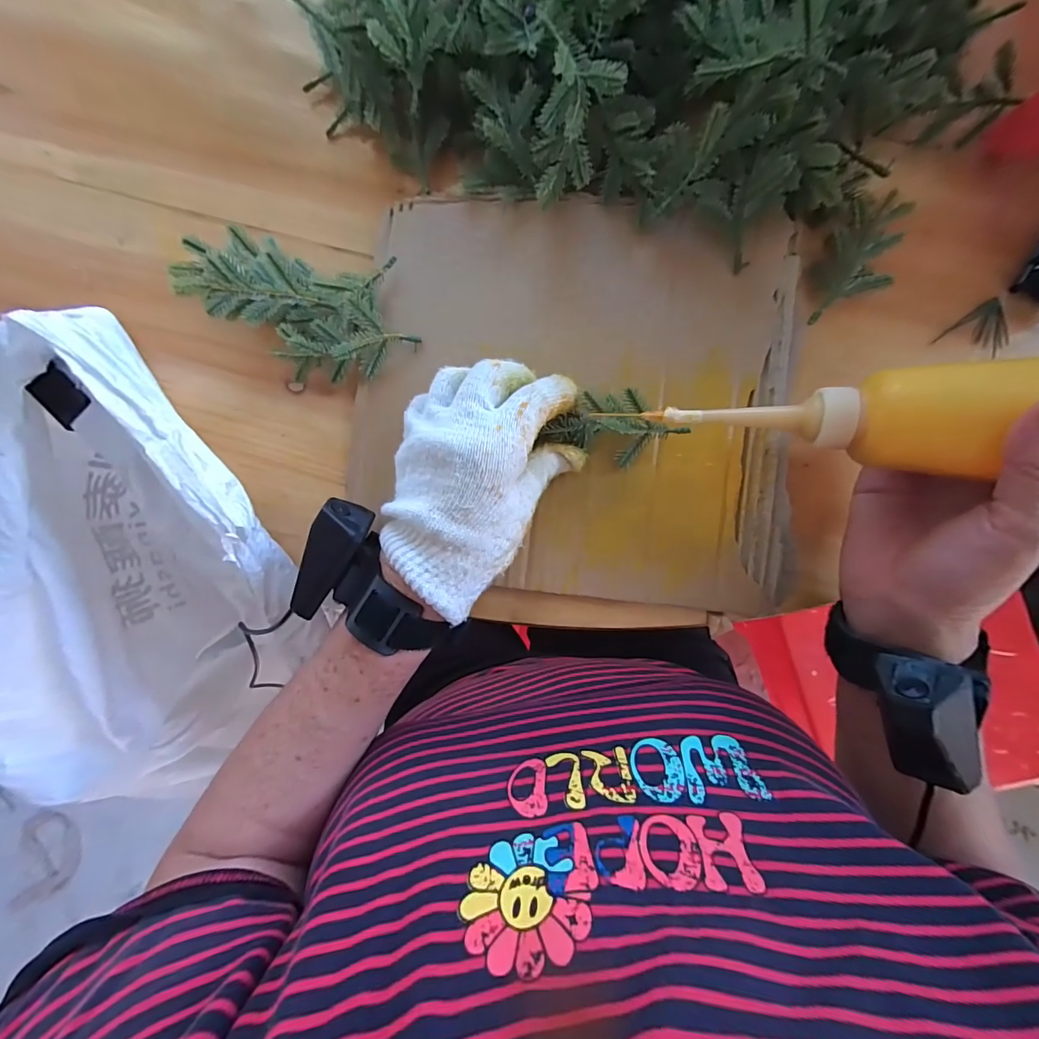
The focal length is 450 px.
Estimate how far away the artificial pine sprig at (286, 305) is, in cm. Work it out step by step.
Edge pixels: (174, 289), (421, 338)
Real span ≈ 16.3 cm
Apparent span = √((421 − 174)² + (338 − 289)²) = 252 px
Distance = focal length × real span ÷ apparent span = 450 × 16.3 ÷ 252 = 29.1 cm
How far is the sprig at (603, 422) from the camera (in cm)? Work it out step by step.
Edge pixels: (537, 444), (688, 430)
Real span ≈ 9.2 cm
Apparent span = √((688 − 537)² + (444 − 430)²) = 152 px
Distance = focal length × real span ÷ apparent span = 450 × 9.2 ÷ 152 = 27.2 cm
